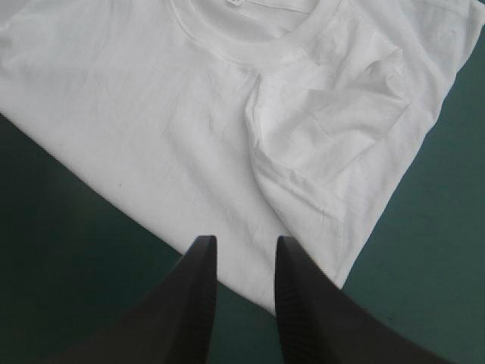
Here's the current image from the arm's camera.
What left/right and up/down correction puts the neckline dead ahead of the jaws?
Right 40 mm, up 51 mm.
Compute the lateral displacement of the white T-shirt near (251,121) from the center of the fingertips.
Right 7 mm.
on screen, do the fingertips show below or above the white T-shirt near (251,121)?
Below.
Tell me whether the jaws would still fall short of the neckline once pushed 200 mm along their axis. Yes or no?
Yes.
